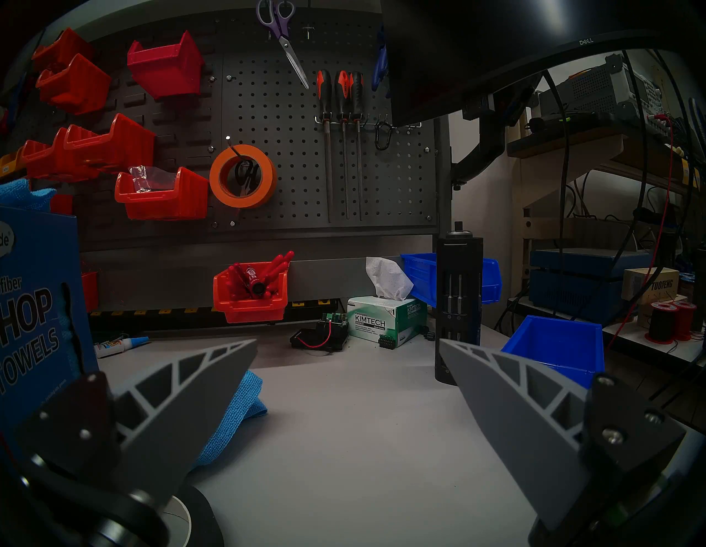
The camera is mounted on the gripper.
> Tell me the distance between the spot at (87, 247) and the tissue box @ (389, 316). Give it in centimeters. Roughly is fine.
64 cm
> Work out how far the spot at (221, 148) is from the spot at (209, 71). Give it in centimeters. Roughly is fine.
17 cm
> Is it the spot at (535, 355) or the tissue box @ (389, 316) that's closer to the camera?
The spot at (535, 355)
> What is the Euclidean distance between the spot at (505, 281) and the spot at (247, 259)? Give it in centimeters. Roughly is fine.
73 cm
> Next: the spot at (505, 281) or the spot at (201, 75), which is closer to the camera?
The spot at (201, 75)
> Depth to the spot at (87, 247), please. Give it in centimeters. Roughly is fine.
48 cm
> Say the depth of the spot at (247, 259). Give it in centimeters. Roughly is fine.
54 cm
